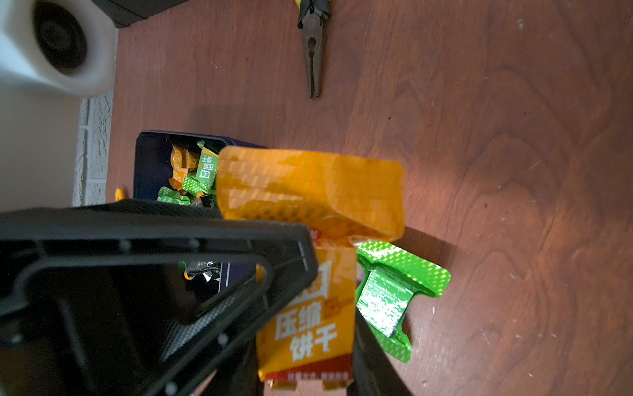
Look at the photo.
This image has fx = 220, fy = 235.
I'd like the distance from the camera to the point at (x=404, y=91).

179 millimeters

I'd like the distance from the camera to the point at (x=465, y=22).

158 millimeters

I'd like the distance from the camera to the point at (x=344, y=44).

202 millimeters

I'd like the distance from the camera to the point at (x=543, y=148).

140 millimeters

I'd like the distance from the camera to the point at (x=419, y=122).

174 millimeters

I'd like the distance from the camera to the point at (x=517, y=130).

146 millimeters

